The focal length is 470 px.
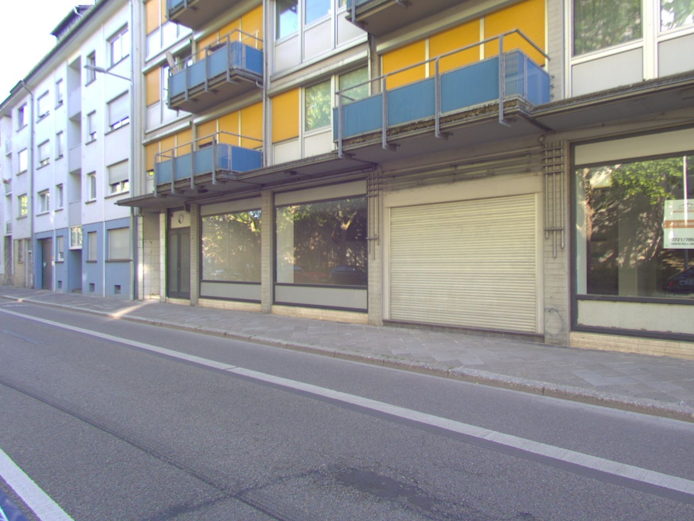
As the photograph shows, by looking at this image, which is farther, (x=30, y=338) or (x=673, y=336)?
(x=30, y=338)

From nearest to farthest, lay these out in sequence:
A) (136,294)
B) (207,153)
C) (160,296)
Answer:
1. (207,153)
2. (160,296)
3. (136,294)

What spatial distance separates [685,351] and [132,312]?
14.6m

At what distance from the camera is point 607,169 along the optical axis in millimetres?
7633

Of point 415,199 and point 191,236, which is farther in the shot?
point 191,236

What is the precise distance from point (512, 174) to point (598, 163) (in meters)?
1.44

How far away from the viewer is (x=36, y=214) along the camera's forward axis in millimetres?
28988

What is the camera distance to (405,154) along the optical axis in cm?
966

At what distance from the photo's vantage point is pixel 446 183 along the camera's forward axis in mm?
9355

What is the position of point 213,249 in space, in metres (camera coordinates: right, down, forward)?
(-4.60, -0.35, 16.30)

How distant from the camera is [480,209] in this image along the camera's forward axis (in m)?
8.88

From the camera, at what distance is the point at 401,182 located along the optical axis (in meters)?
10.2

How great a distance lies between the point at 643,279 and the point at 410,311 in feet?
20.9

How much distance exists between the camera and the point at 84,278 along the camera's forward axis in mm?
23099

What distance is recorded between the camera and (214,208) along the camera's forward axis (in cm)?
1531

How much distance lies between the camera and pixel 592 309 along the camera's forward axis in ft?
24.7

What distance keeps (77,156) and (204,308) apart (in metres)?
14.1

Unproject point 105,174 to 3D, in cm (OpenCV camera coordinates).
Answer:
(-1085, -376, 2131)

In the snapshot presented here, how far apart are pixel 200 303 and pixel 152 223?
5092 millimetres

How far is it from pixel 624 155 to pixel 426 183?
3.65m

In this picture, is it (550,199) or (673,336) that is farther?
(550,199)

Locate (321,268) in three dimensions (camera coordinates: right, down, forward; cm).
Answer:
(-108, 34, 2009)

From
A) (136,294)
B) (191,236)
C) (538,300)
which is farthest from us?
(136,294)
